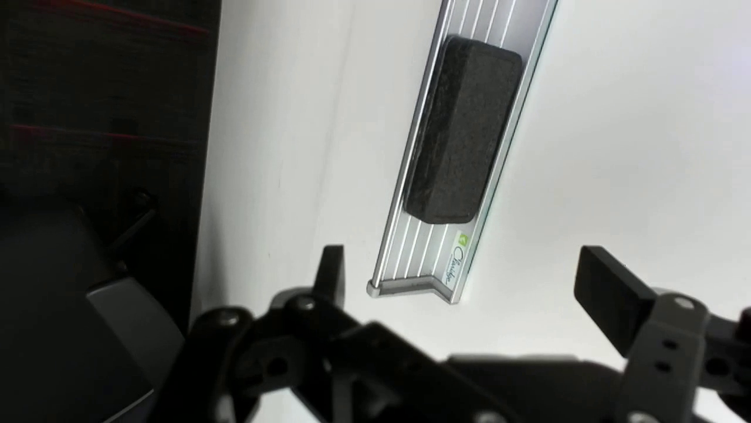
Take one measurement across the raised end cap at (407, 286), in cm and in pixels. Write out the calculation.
Actual size ≈ 7.2 cm
Edges: (367, 283), (452, 290)
Size in pixels = √((452 - 367)² + (290 - 283)²) = 85 px
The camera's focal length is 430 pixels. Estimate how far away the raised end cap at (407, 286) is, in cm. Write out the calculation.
Depth = focal length × actual size / size in pixels = 430 × 7.2 / 85 = 36.4 cm
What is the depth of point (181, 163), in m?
1.20
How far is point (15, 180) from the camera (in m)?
1.02
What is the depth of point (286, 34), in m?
0.69
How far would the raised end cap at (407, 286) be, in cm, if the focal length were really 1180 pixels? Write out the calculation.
Depth = focal length × actual size / size in pixels = 1180 × 7.2 / 85 = 100.0 cm
